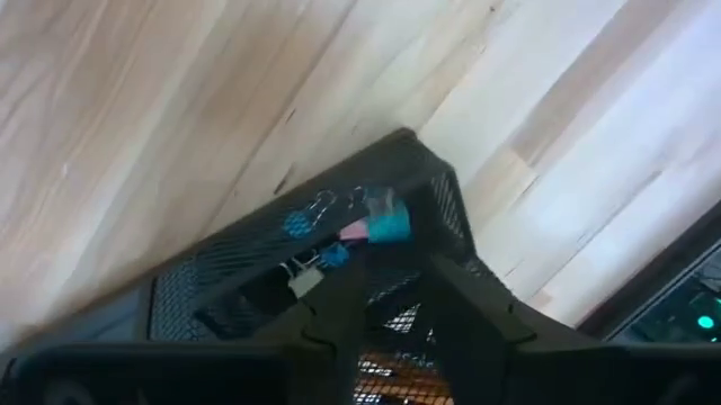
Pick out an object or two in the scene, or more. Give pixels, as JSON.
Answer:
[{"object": "black mesh organizer", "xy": [225, 280]}]

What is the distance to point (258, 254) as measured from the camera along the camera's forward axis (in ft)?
0.47

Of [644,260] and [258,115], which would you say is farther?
[644,260]

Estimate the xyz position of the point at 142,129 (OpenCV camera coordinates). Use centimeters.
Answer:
(-7.5, -2.6, 12.4)

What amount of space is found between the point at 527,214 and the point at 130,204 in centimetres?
20.4

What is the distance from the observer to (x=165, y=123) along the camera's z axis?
0.13 m

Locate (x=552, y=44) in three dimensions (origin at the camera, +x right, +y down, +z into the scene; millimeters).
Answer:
(86, -72, 163)

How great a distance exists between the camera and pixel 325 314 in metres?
0.07

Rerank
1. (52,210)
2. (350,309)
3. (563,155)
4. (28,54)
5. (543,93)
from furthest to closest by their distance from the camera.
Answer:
(563,155), (543,93), (52,210), (28,54), (350,309)

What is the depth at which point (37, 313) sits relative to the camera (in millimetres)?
145

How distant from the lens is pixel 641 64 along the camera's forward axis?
0.616ft

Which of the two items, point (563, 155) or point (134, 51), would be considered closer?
point (134, 51)

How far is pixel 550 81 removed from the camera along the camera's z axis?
17.4cm

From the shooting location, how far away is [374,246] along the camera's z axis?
17.5 cm

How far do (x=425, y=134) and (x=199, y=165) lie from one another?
9.5 cm

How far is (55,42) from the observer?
10.5 cm

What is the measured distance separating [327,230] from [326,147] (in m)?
0.03

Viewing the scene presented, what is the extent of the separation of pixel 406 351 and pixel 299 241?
0.213 feet
